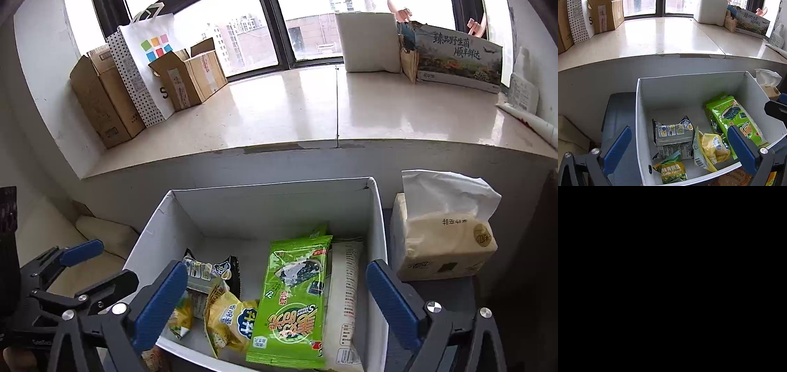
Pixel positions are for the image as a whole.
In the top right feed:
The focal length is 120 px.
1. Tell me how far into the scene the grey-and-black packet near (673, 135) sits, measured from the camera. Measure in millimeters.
About 227 mm.
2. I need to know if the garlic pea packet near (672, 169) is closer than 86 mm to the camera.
No.
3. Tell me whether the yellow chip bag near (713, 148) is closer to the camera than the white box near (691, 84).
Yes.
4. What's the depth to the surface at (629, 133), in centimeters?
About 10.4 cm.
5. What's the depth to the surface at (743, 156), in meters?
About 0.068 m.
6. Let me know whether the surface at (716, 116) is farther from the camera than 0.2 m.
Yes.
